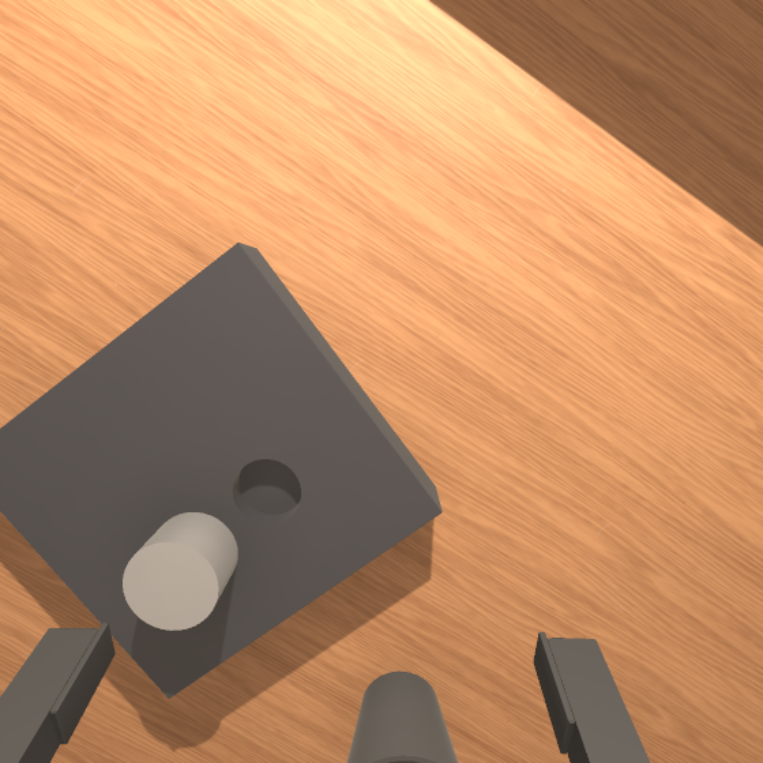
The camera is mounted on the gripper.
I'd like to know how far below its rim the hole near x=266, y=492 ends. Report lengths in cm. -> 1.3 cm
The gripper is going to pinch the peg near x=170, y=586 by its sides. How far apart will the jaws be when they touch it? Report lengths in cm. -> 4.7 cm
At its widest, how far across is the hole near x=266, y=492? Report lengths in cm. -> 3.7 cm
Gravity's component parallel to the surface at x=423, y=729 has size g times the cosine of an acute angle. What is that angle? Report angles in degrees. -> 8°
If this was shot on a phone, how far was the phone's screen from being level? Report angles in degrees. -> 10°
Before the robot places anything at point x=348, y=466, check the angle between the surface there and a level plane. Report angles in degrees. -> 0°
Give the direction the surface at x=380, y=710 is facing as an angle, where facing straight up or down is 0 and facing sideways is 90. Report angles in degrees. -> 82°
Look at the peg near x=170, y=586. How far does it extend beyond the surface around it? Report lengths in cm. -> 3.5 cm
